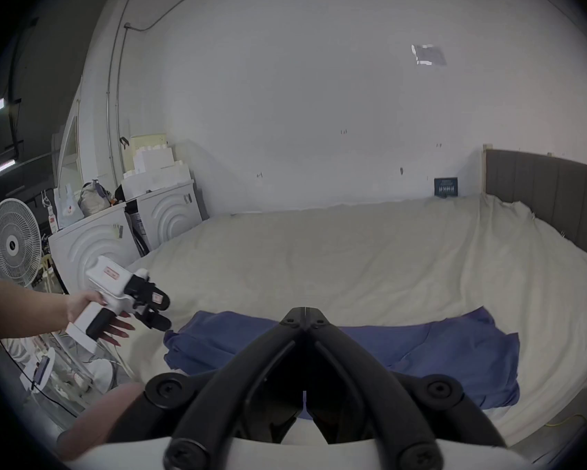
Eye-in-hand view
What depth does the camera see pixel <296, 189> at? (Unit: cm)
It's about 133.9 centimeters away.
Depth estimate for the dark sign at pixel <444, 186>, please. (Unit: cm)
Its depth is about 98.6 centimeters.
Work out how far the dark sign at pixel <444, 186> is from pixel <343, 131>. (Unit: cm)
Around 75.7 centimeters, point to point.
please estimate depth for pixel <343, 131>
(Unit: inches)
Its depth is about 42.7 inches.
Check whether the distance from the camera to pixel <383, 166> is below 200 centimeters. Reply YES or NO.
YES.
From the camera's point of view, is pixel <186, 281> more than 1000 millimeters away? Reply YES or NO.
NO.
